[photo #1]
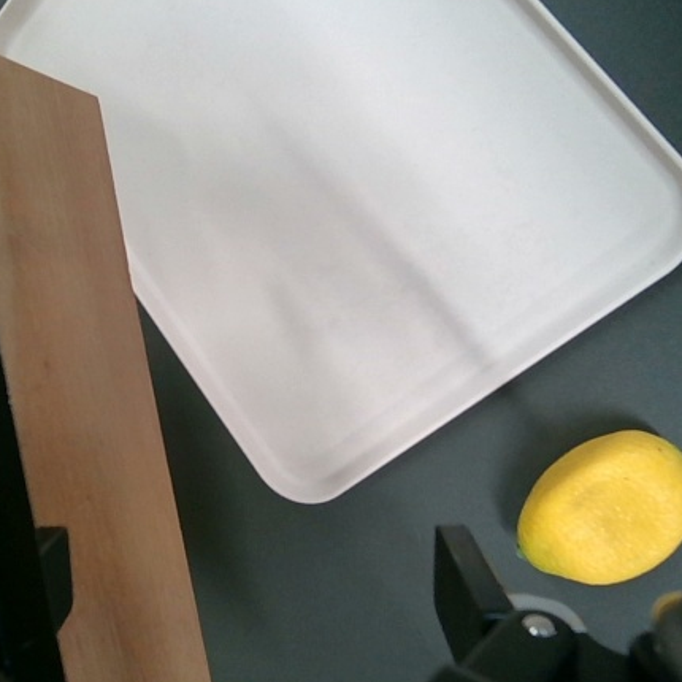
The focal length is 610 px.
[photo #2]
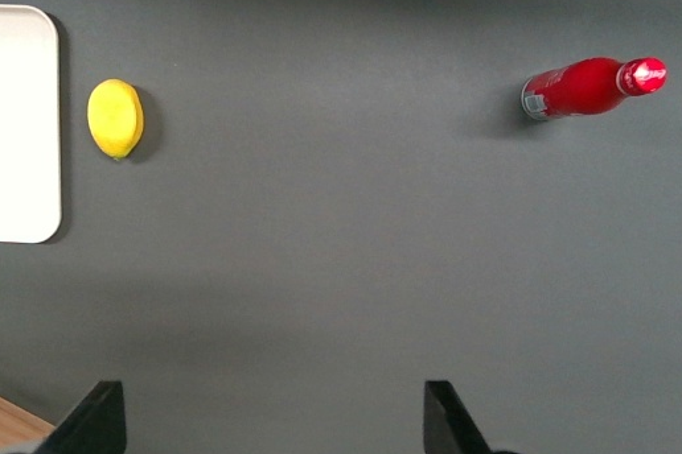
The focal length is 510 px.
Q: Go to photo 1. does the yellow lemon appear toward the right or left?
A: right
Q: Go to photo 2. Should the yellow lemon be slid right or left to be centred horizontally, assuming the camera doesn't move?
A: right
